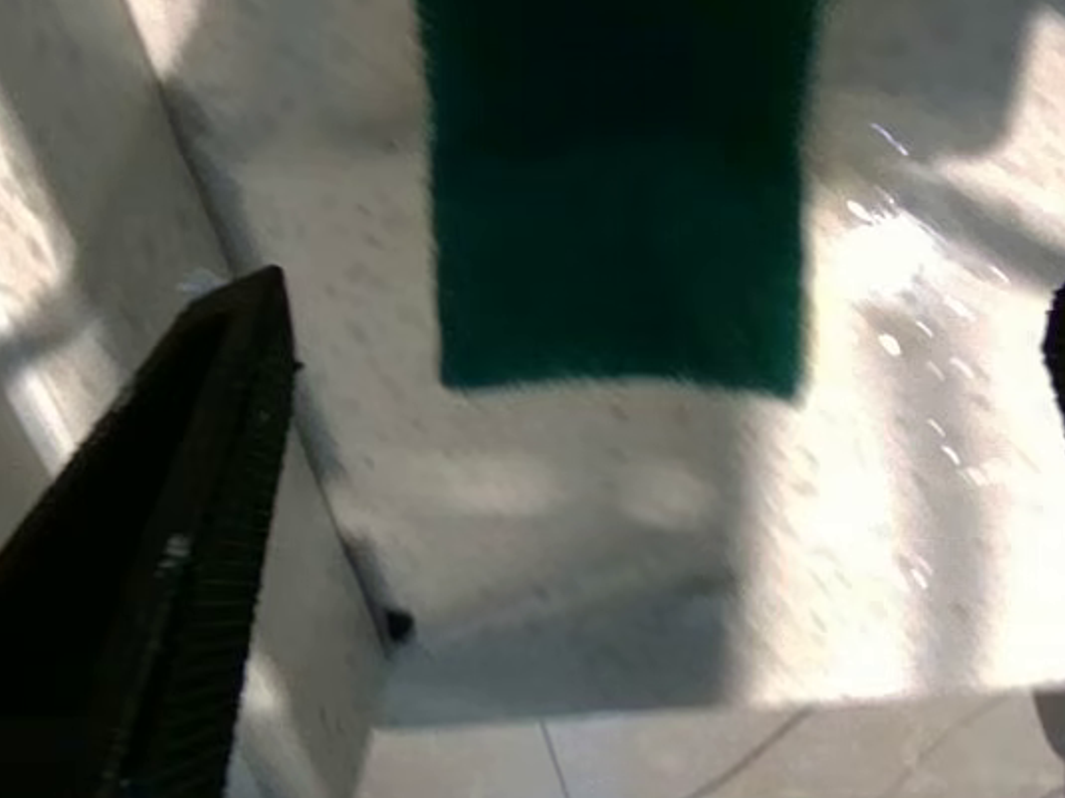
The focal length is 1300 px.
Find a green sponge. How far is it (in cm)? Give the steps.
Pixel: (618, 46)
Endpoints: (420, 49), (810, 61)
Apparent size = sqrt((810 - 420)**2 + (61 - 49)**2) = 390 px
Real size ~ 5.7 cm
Distance = focal length * real size / apparent size = 1300 * 5.7 / 390 = 19.0 cm
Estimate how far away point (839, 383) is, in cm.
22.3
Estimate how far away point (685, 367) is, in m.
0.21
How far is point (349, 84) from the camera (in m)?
0.20
